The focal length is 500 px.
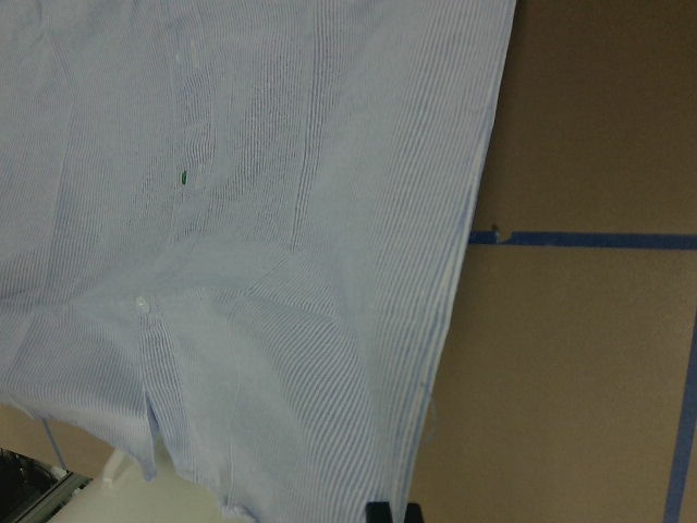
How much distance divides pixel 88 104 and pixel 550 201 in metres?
0.394

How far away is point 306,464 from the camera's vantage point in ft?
0.793

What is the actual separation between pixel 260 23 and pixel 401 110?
0.120 metres

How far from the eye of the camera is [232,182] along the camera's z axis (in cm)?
40.3

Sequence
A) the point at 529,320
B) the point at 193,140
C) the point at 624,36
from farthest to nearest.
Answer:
the point at 193,140 > the point at 529,320 > the point at 624,36

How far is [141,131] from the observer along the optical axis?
430 mm

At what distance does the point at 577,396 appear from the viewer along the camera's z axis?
0.375 metres

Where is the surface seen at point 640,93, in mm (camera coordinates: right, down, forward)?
(166, -95, 286)

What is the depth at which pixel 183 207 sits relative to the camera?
42.5cm

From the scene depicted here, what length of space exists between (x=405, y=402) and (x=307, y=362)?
0.287ft

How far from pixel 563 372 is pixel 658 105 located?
19.3 centimetres

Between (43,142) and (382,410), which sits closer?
(382,410)

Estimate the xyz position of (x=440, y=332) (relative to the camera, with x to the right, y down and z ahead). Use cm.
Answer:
(4.6, 3.7, 25.6)

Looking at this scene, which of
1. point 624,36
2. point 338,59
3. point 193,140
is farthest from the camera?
point 193,140

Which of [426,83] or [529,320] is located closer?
[426,83]

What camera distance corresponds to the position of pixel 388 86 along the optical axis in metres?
0.328

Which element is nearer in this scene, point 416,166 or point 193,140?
point 416,166

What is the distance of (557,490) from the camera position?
1.369 ft

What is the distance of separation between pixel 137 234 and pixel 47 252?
0.415ft

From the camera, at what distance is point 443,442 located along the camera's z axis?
447mm

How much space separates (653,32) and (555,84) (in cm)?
5.4

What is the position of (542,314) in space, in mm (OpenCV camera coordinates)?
(138, 39, 361)

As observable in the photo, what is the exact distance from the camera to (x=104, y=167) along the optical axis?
1.539 ft
